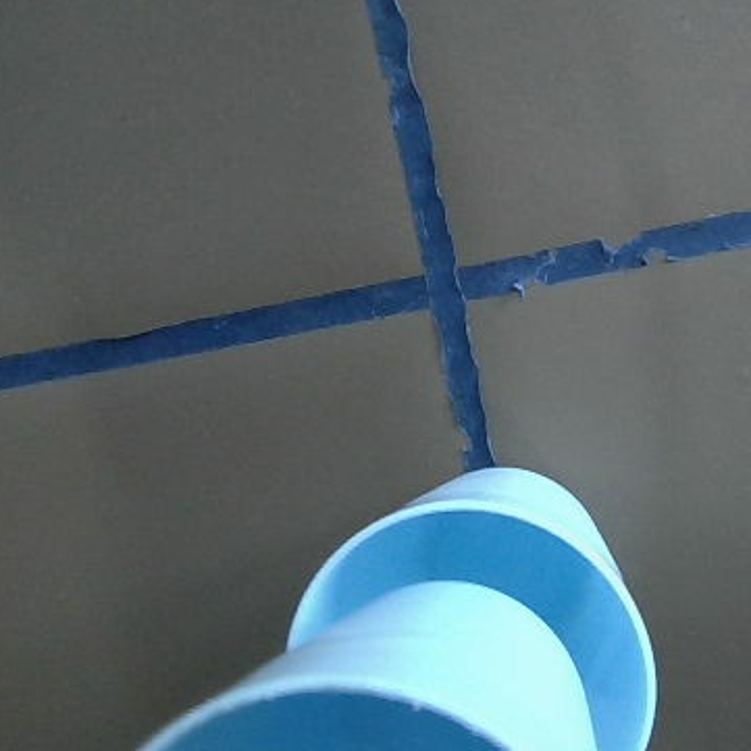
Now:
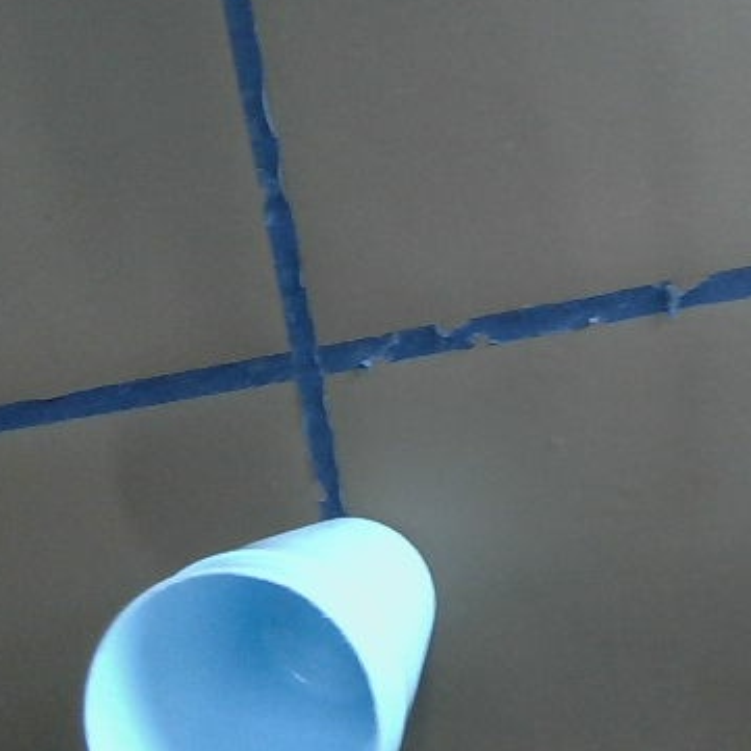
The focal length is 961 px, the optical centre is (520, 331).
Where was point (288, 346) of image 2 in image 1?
[421, 268]
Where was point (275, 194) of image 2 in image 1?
[403, 86]
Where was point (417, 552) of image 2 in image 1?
[582, 507]
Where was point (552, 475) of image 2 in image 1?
[740, 413]
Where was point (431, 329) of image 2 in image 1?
[596, 245]
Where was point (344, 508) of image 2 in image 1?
[493, 457]
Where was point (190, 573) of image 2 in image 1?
[374, 534]
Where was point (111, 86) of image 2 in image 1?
out of view
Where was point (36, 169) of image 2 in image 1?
[106, 60]
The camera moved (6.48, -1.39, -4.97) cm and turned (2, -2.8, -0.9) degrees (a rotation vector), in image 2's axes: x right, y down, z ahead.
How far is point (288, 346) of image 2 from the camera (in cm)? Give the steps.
Same point in image 1: (421, 268)
Lens distortion: small
Without the rotation = (421, 268) rotated by (-2, 2.8, 0.9) degrees = (469, 301)
Shift in x = 469 - 288 = 181 px
Pixels from centre = 469 - 520 = -51 px
Depth = (focal length · move right - pixels from centre · move ahead) / shift = (961 · 6.48 - (-51) · (-4.97)) / 181 = (6227.28 - 253.47) / 181 = 5973.81 / 181 = 33.0 cm
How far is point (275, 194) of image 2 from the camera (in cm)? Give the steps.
Same point in image 1: (403, 86)
Lens distortion: small
Without the rotation = (403, 86) rotated by (-2, 2.8, 0.9) degrees = (455, 121)
Shift in x = 455 - 275 = 180 px
Pixels from centre = 455 - 520 = -65 px
Depth = (focal length · move right - pixels from centre · move ahead) / shift = (961 · 6.48 - (-65) · (-4.97)) / 180 = (6227.28 - 323.05) / 180 = 5904.23 / 180 = 32.8 cm
